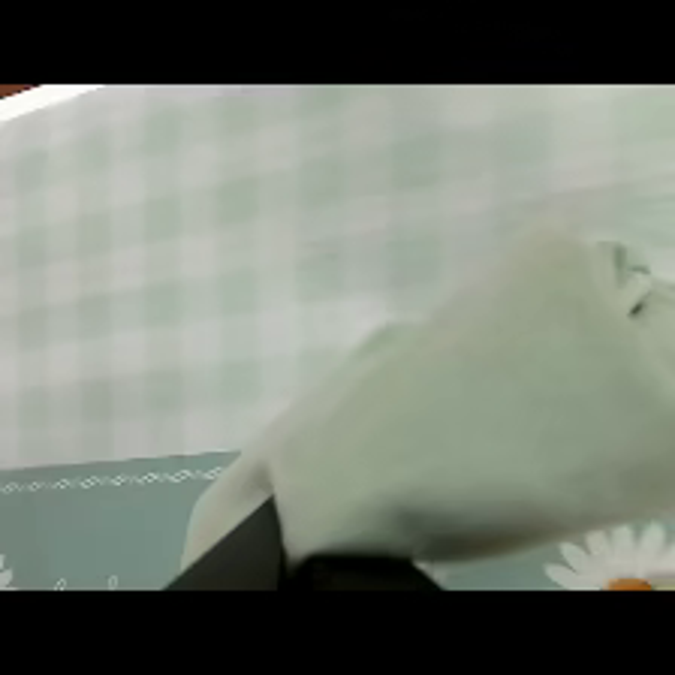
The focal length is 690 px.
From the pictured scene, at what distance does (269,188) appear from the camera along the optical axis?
0.608 meters

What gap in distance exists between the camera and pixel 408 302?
1.815 feet

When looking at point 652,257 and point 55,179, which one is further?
point 55,179

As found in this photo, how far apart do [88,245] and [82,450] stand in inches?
8.02

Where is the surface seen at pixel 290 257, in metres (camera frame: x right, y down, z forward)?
(-0.002, -0.102, 0.597)

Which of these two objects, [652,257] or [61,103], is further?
[61,103]

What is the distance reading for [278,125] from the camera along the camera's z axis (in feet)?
1.979

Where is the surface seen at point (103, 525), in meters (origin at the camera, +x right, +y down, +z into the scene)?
(-0.183, 0.146, 0.669)

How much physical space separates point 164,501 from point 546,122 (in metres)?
0.451

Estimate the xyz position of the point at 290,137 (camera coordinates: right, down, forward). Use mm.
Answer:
(-2, -207, 600)

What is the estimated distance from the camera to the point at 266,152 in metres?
0.610

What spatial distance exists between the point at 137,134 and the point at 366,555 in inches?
23.99

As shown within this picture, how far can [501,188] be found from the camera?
524 millimetres

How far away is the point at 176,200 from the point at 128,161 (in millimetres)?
71

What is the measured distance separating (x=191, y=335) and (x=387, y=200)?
8.44 inches

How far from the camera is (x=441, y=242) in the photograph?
1.781 ft

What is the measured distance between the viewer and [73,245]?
0.694m

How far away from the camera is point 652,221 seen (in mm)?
479

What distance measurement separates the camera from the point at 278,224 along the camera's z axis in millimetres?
603

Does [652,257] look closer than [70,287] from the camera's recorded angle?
Yes

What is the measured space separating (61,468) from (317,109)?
0.423m
